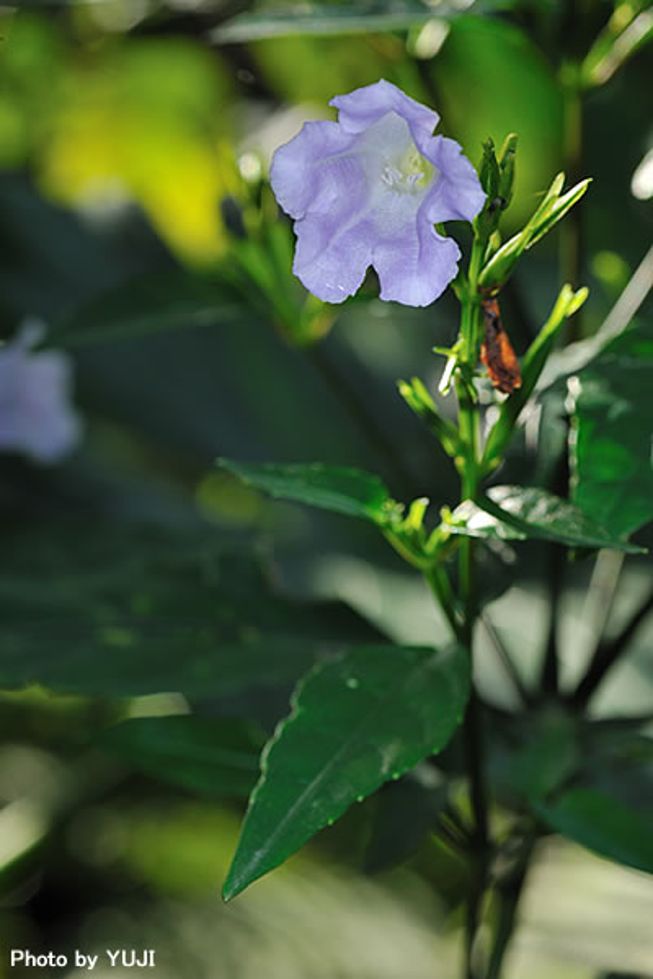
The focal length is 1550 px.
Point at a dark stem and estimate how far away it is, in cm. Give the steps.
Position in the image: (477, 829)
Edge pixels: (474, 692), (477, 976)
Size in the image = √((477 − 474)² + (976 − 692)²) = 284 px
True size ≈ 5.4 cm
Distance from the camera = focal length × true size / size in the image = 1550 × 5.4 / 284 = 29.5 cm
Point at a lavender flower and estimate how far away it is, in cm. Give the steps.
Position in the image: (376, 198)
Edge pixels: (359, 88), (390, 299)
Size in the image = √((390 − 359)² + (299 − 88)²) = 213 px
True size ≈ 3.2 cm
Distance from the camera = focal length × true size / size in the image = 1550 × 3.2 / 213 = 23.3 cm
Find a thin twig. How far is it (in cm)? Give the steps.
Position in the image: (601, 598)
Edge pixels: (586, 661), (611, 550)
Size in the image = √((611 − 586)² + (661 − 550)²) = 114 px
True size ≈ 2.6 cm
Distance from the camera = focal length × true size / size in the image = 1550 × 2.6 / 114 = 35.4 cm
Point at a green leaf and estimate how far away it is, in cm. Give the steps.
Position in the image: (348, 744)
Edge pixels: (224, 888), (462, 650)
Size in the image = √((462 − 224)² + (888 − 650)²) = 337 px
True size ≈ 5.3 cm
Distance from the camera = focal length × true size / size in the image = 1550 × 5.3 / 337 = 24.4 cm
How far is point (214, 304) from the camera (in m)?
0.334
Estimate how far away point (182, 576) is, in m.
0.346
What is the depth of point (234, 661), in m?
0.322
